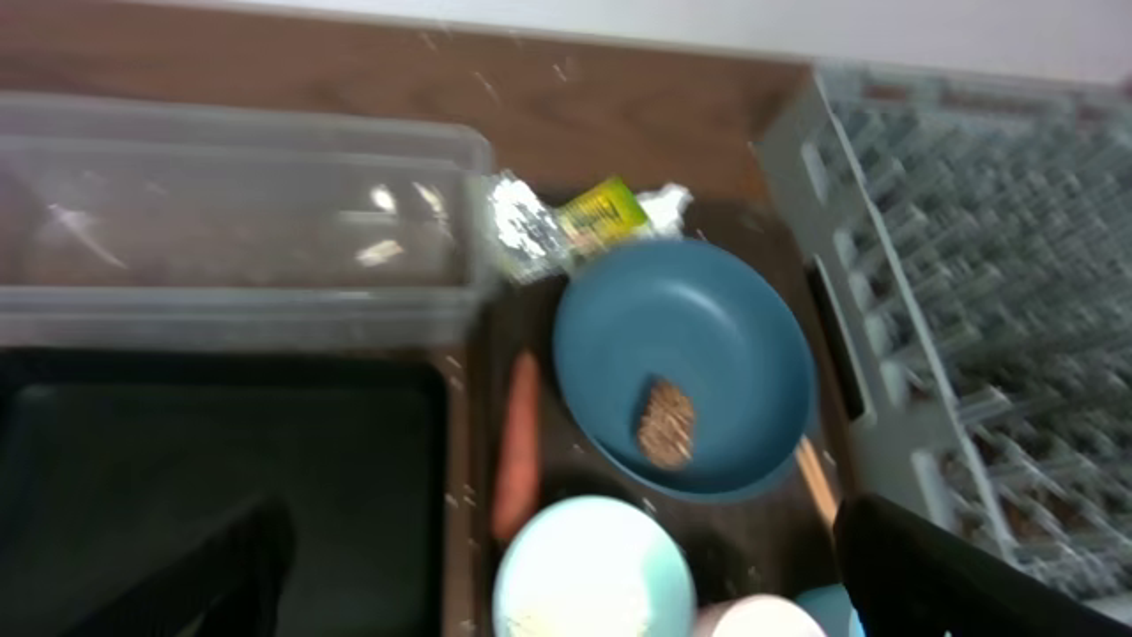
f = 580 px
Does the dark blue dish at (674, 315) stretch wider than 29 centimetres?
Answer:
No.
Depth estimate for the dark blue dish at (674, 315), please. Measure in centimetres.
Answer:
47.7 centimetres.
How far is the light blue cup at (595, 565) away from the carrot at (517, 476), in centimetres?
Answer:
7.5 centimetres.
